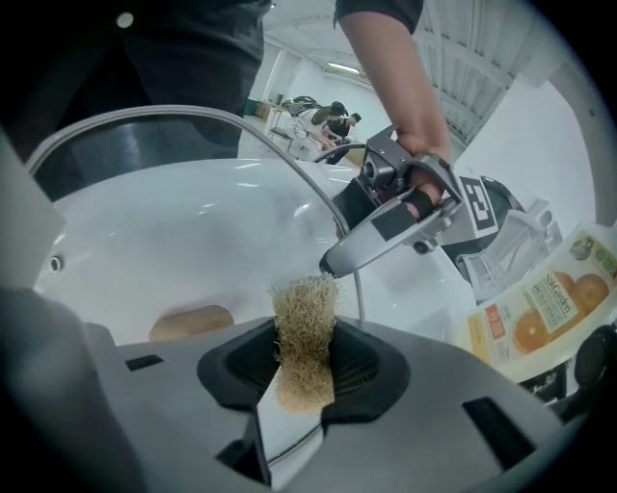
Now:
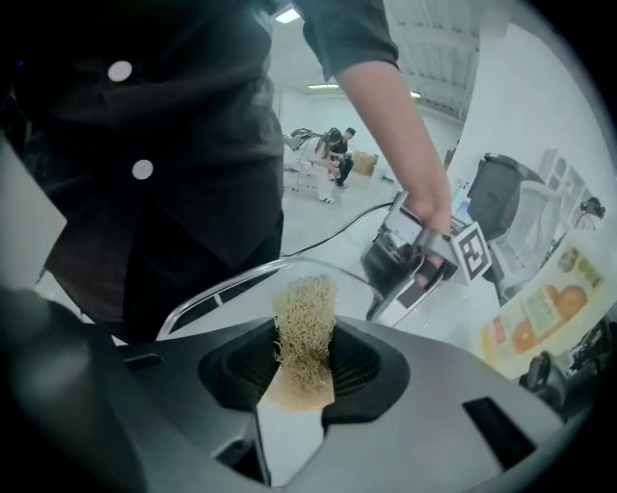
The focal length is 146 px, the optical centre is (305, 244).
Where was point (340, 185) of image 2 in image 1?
[331, 165]
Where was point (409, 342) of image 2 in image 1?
on the gripper
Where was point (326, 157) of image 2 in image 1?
[324, 134]
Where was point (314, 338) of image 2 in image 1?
moved
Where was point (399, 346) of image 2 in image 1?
on the gripper
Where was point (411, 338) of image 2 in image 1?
on the gripper
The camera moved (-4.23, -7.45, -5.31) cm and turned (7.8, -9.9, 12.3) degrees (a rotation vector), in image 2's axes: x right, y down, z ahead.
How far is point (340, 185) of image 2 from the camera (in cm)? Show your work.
Same point in image 1: (331, 165)
Lens distortion: small
Corrected for the turn = (331, 165) rotated by (-7.8, 9.9, -12.3) degrees = (340, 181)
Parallax in y = 181 - 185 = -4 px, too small to triangulate
Depth ≈ 261.7 cm
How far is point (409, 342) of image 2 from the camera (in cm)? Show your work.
Same point in image 1: it moves with the camera, so can't triangulate
Depth ≈ 5.3 cm
